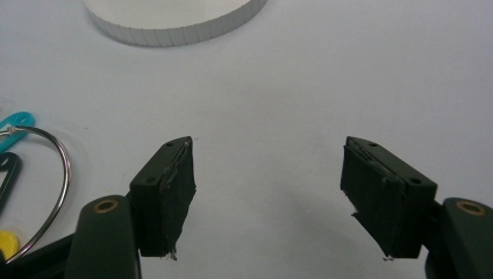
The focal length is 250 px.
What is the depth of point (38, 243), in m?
0.12
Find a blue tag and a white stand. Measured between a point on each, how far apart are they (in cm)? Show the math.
Blue tag: pixel (21, 119), depth ~ 16.1 cm
White stand: pixel (144, 22), depth ~ 18.9 cm
Difference in the image plane ~ 10.2 cm
Depth difference = 18.9 - 16.1 = 2.8 cm
Straight-line distance = sqrt(difference in the image plane**2 + depth difference**2) = sqrt(10.2**2 + 2.8**2) = 10.6 cm
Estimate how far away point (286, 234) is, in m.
0.12
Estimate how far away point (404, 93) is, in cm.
16.3
